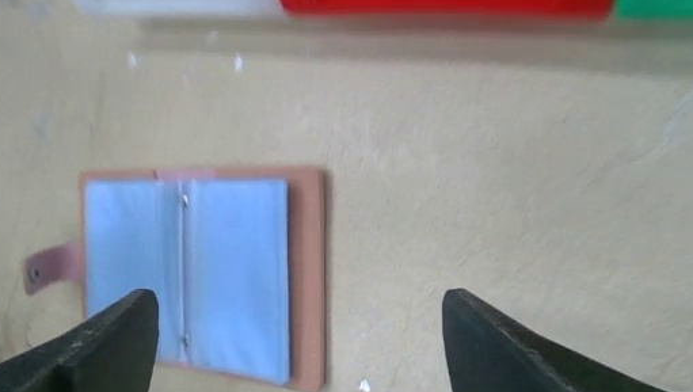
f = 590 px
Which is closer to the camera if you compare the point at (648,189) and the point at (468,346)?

point at (468,346)

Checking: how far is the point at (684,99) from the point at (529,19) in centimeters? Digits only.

6.1

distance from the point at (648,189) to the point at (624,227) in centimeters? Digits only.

1.5

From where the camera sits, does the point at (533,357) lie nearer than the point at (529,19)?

yes

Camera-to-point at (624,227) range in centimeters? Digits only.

21.7

